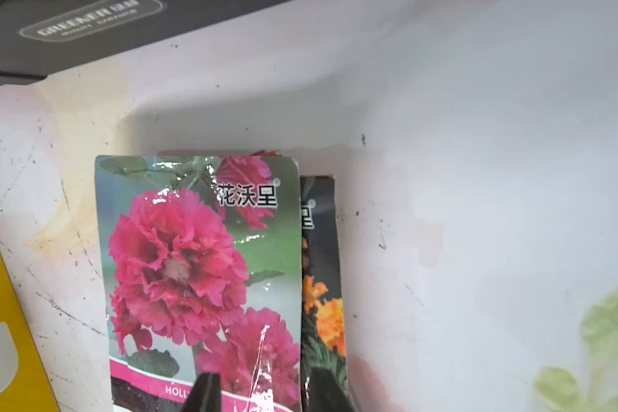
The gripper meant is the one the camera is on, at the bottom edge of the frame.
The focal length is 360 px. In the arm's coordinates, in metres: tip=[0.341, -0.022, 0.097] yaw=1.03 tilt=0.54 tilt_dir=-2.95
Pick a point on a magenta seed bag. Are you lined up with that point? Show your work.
Magenta seed bag: at (199, 220)
Spot straight below the gripper: (314, 308)
Gap right in the picture ≈ -0.052 m
Gap up in the picture ≈ 0.031 m
Picture right, in the arm's axes = (cos(yaw), sin(yaw)) = (cos(1.03), sin(1.03)) = (0.515, 0.857)
Picture up, in the arm's axes = (-sin(yaw), cos(yaw)) = (-0.857, 0.515)
Move = gap right × picture right + gap up × picture up = -0.052 × (0.515, 0.857) + 0.031 × (-0.857, 0.515) = (-0.053, -0.029) m
Target = tip + move = (0.341, -0.022) + (-0.053, -0.029) = (0.288, -0.051) m
Length of the move = √((-0.053)² + (-0.029)²) = 0.060 m
Lined up (within 0.02 m)? 0.060 ≥ 0.02, so no
